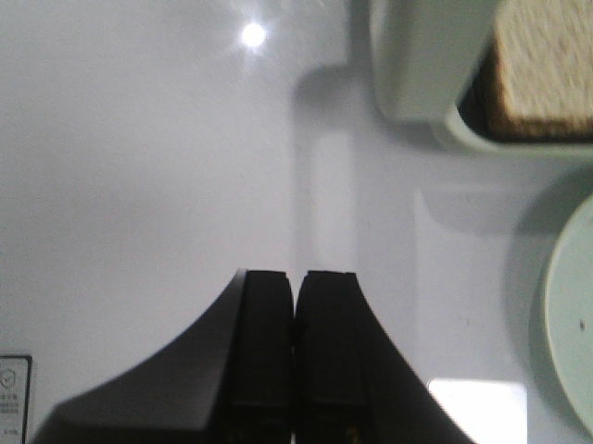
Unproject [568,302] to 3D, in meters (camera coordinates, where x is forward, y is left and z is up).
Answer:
(0.302, -0.179, -0.066)

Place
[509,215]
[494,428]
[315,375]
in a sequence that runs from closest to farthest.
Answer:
[315,375] < [494,428] < [509,215]

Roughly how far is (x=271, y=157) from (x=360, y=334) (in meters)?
0.239

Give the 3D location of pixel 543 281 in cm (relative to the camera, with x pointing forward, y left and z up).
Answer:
(30.6, -16.4, -5.4)

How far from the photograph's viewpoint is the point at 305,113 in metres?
0.326

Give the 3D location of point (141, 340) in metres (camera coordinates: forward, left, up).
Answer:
(0.295, 0.101, -0.090)

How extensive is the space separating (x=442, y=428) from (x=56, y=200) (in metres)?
0.306

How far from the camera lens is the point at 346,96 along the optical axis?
329mm

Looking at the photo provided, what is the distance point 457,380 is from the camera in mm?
297

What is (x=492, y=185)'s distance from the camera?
12.64 inches

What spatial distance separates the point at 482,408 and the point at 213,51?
0.996 feet

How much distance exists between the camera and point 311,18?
0.339 meters

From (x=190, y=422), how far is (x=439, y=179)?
288 millimetres

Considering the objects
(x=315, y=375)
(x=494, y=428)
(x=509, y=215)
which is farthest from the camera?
(x=509, y=215)

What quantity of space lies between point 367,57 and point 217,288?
0.197 metres

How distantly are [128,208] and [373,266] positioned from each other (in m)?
0.172

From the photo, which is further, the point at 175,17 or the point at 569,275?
the point at 175,17

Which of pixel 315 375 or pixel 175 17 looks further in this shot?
pixel 175 17

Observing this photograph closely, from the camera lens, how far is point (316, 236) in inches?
12.26

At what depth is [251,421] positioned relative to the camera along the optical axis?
72 mm

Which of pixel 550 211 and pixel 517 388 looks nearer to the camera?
pixel 517 388

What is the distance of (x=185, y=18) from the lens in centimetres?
33.5

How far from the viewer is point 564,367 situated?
0.295 meters
